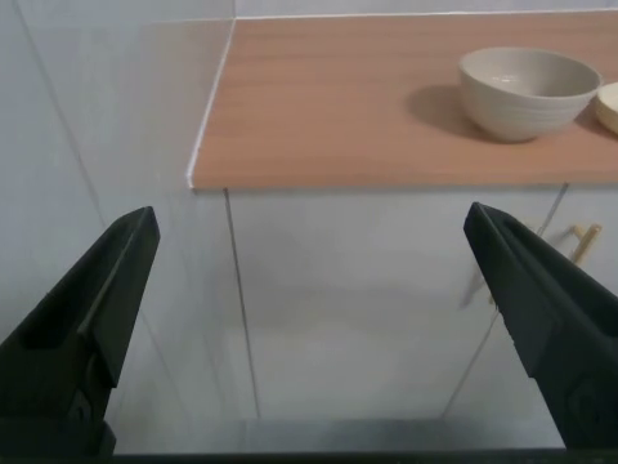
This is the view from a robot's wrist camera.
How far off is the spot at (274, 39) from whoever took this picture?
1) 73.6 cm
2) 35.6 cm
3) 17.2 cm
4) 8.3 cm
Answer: 1
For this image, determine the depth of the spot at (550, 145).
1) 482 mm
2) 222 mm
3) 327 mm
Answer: 1
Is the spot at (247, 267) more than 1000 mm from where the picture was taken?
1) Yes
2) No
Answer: 2
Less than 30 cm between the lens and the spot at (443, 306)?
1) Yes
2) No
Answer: 2
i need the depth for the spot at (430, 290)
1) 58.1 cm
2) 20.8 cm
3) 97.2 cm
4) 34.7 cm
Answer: 1
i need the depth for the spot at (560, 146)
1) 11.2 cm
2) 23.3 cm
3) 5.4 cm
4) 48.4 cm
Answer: 4
